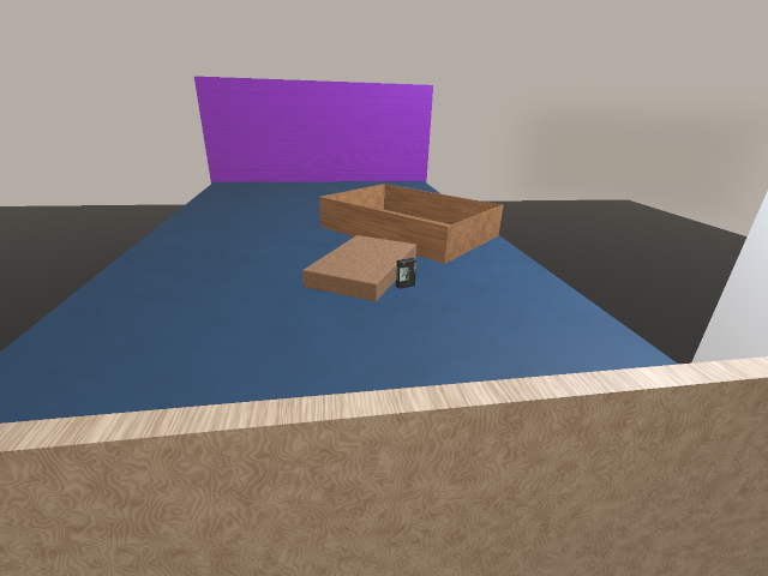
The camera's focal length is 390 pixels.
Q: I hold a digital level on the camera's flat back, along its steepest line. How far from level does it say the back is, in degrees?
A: 65 deg
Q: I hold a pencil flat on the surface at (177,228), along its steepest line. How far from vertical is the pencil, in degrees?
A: 90 deg
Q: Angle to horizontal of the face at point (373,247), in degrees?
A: 0 deg
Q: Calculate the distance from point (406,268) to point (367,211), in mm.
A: 271 millimetres
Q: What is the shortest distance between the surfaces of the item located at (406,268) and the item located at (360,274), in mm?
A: 9 millimetres
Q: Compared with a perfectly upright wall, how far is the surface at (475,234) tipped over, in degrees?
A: 0 deg
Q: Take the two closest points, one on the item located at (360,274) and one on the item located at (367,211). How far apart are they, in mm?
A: 18 millimetres
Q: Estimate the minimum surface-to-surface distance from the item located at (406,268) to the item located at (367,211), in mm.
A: 127 millimetres
